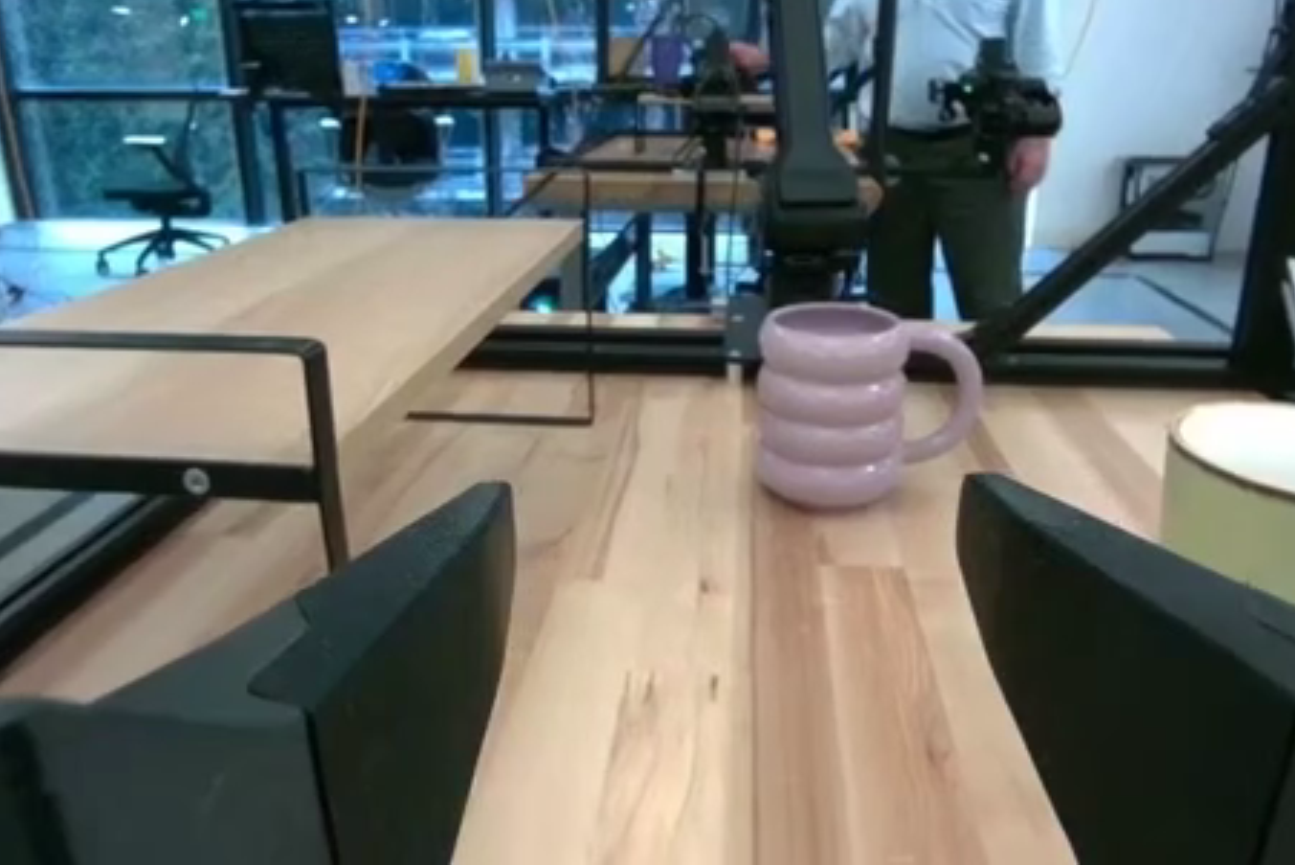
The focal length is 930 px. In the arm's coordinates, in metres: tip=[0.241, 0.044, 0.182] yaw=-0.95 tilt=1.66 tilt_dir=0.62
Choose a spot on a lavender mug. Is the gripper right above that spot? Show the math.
Lavender mug: at (839, 449)
Where the gripper would land: below the image
Gap right in the image ≈ 0.099 m
Gap up in the image ≈ 0.398 m
Image right, in the arm's axes = (cos(yaw), sin(yaw)) = (cos(-0.95), sin(-0.95)) = (0.582, -0.813)
Image up, in the arm's axes = (-sin(yaw), cos(yaw)) = (0.813, 0.582)
Move = gap right · image right + gap up · image up = 0.099 · (0.582, -0.813) + 0.398 · (0.813, 0.582) = (0.381, 0.151) m
Target = tip + move = (0.241, 0.044) + (0.381, 0.151) = (0.622, 0.195) m
Length of the move = √(0.381² + 0.151²) = 0.410 m
Lined up (within 0.02 m)? 0.410 ≥ 0.02, so no
